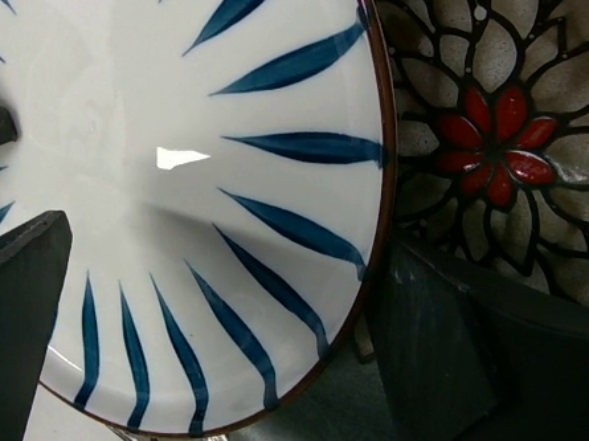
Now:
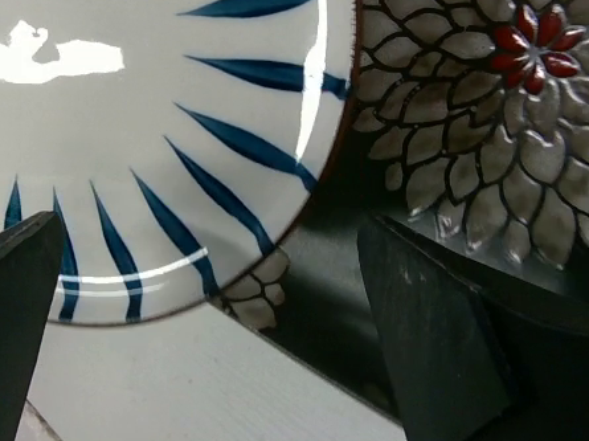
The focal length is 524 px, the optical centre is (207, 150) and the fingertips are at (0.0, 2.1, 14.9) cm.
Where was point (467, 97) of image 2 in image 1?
[414, 207]
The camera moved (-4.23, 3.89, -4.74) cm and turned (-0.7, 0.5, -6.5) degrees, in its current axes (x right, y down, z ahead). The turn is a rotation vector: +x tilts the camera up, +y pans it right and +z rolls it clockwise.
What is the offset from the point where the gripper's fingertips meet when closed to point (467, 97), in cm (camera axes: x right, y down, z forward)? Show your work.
In image 1: (414, 207)
Lens distortion: small
With the camera's turn undone = (414, 207) rotated by (0.7, -0.5, 6.5) degrees = (401, 223)
Shift in y = 223 − 97 = 126 px
Pixels from centre = 223 − 150 = 73 px
Depth = (focal length × move down − pixels from centre × move ahead) / shift = (524 × 3.89 − 73 × (-4.74)) / 126 = (2038.36 − (-346.02)) / 126 = 2384.38 / 126 = 18.9 cm
Right of the camera ≈ 9.5 cm
Down from the camera ≈ -1.9 cm
Offset = (right, down, depth) − fingertips = (9.5, -1.9, 18.9) − (0.0, 2.1, 14.9) = (9.5, -4.0, 4.0) cm
Between the fingers? no
